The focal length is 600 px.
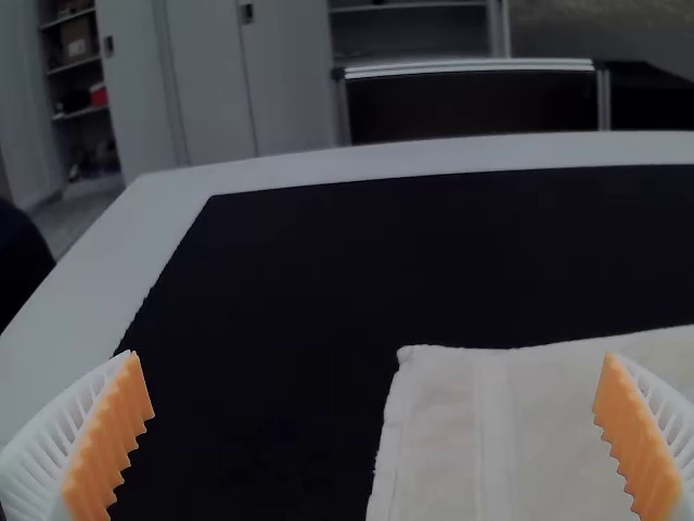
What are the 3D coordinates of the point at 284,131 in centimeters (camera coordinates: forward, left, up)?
(349.6, 56.6, 84.0)

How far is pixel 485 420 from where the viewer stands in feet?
1.300

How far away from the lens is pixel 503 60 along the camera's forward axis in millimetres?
1605

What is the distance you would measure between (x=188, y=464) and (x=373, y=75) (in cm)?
138.1

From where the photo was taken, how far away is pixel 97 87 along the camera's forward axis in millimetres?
3437

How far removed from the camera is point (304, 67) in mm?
3300

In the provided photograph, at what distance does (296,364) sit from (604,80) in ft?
4.672

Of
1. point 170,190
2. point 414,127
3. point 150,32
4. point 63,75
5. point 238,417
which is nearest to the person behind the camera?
point 238,417

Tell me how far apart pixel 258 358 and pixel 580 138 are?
82.0 cm

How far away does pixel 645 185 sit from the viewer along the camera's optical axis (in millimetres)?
788

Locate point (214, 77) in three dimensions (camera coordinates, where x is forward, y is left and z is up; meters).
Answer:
(3.345, 0.999, 1.176)

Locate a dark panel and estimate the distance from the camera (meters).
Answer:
(477,110), 1.601 meters

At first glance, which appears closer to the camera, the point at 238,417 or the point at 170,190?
the point at 238,417

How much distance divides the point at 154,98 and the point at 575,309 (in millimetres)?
3347

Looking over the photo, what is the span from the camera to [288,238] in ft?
2.321

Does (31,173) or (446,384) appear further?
(31,173)

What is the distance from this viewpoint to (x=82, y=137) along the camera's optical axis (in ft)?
12.696

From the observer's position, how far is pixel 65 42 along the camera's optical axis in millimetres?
3288
